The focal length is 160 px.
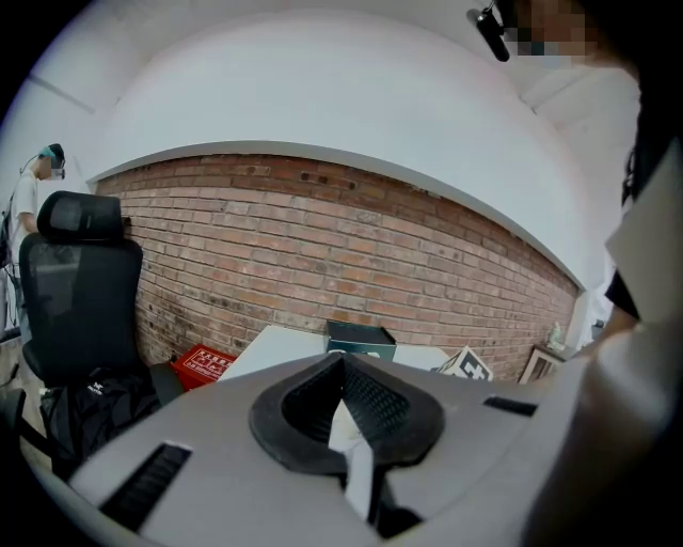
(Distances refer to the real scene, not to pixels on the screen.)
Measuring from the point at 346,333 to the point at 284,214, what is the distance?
20.31 inches

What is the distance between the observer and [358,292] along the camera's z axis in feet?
2.110

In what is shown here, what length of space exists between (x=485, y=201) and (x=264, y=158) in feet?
3.106

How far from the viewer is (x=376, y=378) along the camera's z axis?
7.3cm

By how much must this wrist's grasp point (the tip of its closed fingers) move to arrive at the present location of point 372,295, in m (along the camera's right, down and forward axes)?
(0.123, 0.036, 0.538)

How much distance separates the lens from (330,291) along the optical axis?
637 mm

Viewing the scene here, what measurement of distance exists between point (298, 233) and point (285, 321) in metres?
0.363

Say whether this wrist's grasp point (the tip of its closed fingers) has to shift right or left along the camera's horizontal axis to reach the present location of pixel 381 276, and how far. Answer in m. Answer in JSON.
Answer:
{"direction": "right", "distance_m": 0.157}

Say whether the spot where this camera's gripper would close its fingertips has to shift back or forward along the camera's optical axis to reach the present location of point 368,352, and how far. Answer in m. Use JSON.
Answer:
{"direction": "forward", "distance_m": 0.398}

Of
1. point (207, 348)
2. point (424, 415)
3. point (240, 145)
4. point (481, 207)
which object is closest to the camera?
point (424, 415)

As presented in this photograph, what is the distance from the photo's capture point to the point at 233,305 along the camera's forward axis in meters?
0.619

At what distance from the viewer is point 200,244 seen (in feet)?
1.923

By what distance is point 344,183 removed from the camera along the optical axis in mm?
601

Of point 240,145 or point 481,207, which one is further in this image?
point 481,207

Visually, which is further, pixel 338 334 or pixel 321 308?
pixel 321 308

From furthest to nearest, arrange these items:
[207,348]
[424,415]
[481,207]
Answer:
[207,348] → [481,207] → [424,415]

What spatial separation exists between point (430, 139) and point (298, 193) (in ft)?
1.855

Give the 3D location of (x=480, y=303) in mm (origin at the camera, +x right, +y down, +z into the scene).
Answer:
(737, 160, 686)

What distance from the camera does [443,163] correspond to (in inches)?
18.67

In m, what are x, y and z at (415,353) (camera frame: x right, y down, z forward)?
(0.326, 0.348, 0.626)

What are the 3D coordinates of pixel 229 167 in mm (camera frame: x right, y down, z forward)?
(-501, -481, 563)

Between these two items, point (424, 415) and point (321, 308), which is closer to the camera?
point (424, 415)

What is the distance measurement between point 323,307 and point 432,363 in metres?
0.508

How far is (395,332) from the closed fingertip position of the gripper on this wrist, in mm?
639

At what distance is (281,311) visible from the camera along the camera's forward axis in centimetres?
63.3

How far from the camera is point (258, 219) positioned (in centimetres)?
59.6

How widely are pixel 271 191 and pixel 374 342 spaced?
0.701m
